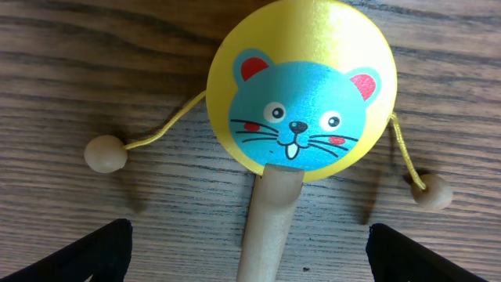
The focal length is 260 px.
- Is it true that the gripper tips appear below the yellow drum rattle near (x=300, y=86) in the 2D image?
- Yes.
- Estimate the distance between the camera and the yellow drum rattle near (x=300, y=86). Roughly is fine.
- 6 centimetres from the camera.
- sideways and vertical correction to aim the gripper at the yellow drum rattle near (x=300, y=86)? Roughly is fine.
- 1 centimetre to the right and 6 centimetres up, then it's aligned.
